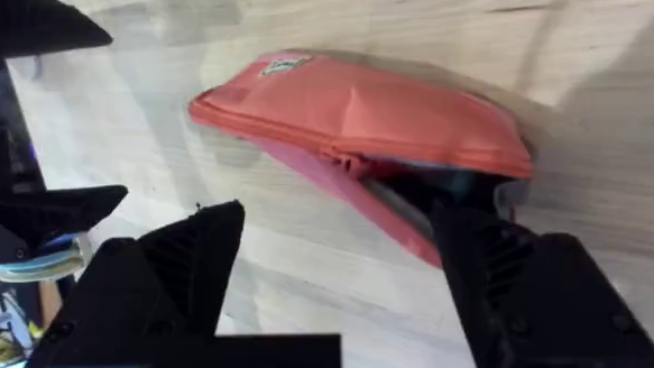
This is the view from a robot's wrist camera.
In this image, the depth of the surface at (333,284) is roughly 380 millimeters.
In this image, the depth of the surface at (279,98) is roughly 246 millimeters.
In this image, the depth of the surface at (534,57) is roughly 225 millimeters.
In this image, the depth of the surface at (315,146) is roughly 221 millimeters.
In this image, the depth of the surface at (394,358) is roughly 364 millimeters.
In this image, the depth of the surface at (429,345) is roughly 335 millimeters.
